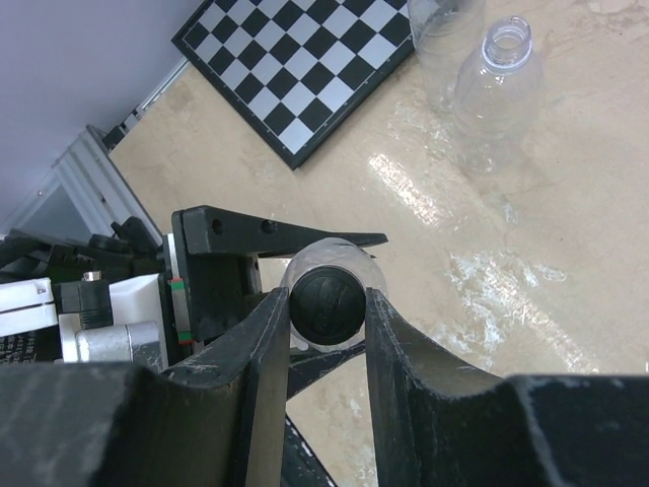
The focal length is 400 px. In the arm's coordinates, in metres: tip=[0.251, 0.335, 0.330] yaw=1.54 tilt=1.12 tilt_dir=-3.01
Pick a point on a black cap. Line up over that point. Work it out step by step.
Black cap: pixel (328, 296)
Going straight down, the gripper lands at: (328, 297)
Error right in the image ~ -0.001 m
Error up in the image ~ 0.000 m
Image right, in the arm's axes = (cos(yaw), sin(yaw)) = (cos(1.54), sin(1.54)) = (0.031, 1.000)
Image up, in the arm's axes = (-sin(yaw), cos(yaw)) = (-1.000, 0.031)
Move = error right * image right + error up * image up = -0.001 * (0.031, 1.000) + 0.000 * (-1.000, 0.031) = (0.000, -0.001) m
Target = tip + move = (0.251, 0.335) + (0.000, -0.001) = (0.251, 0.334) m
Distance to move = sqrt(0.000**2 + (-0.001)**2) = 0.001 m
Lined up to begin with (within 0.02 m)? 0.001 < 0.02, so yes
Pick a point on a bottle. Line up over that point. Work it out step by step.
Bottle: pixel (499, 88)
Going straight down, the gripper lands at: (328, 297)
Error right in the image ~ 0.082 m
Error up in the image ~ 0.160 m
Image right, in the arm's axes = (cos(yaw), sin(yaw)) = (cos(1.54), sin(1.54)) = (0.031, 1.000)
Image up, in the arm's axes = (-sin(yaw), cos(yaw)) = (-1.000, 0.031)
Move = error right * image right + error up * image up = 0.082 * (0.031, 1.000) + 0.160 * (-1.000, 0.031) = (-0.157, 0.087) m
Target = tip + move = (0.251, 0.335) + (-0.157, 0.087) = (0.094, 0.422) m
Distance to move = sqrt((-0.157)**2 + 0.087**2) = 0.179 m
Lined up to begin with (within 0.02 m)? 0.179 >= 0.02, so no
